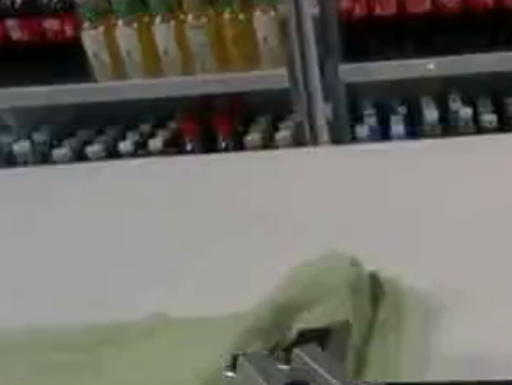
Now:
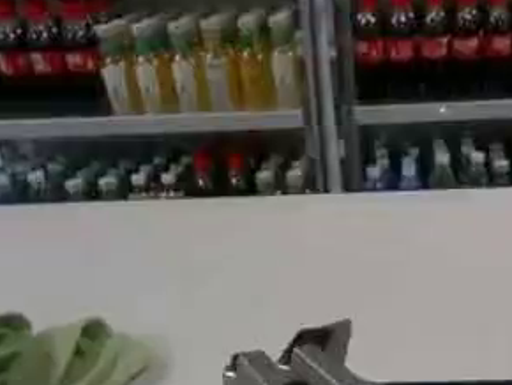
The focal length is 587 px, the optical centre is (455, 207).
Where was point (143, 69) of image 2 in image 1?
[123, 33]
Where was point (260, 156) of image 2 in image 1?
[247, 118]
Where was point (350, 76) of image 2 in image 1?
[334, 34]
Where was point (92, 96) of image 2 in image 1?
[73, 62]
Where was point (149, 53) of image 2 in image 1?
[127, 17]
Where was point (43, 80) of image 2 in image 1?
[21, 47]
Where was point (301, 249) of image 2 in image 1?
[293, 203]
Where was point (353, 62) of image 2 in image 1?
[337, 20]
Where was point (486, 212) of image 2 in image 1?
[475, 161]
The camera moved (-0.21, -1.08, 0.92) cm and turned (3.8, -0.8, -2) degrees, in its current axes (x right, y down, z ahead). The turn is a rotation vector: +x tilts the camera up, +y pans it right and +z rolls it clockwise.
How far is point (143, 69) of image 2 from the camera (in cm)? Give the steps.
Same point in image 1: (123, 33)
Lens distortion: small
Corrected for the turn = (123, 33) rotated by (-3.8, 0.8, 2) degrees = (145, 65)
Shift in y = 65 − 69 = -4 px, too small to triangulate
Depth ≈ 126.0 cm
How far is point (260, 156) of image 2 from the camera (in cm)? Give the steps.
Same point in image 1: (247, 118)
Lens distortion: small
Corrected for the turn = (247, 118) rotated by (-3.8, 0.8, 2) degrees = (260, 151)
Shift in y = 151 − 156 = -5 px, too small to triangulate
Depth ≈ 145.3 cm
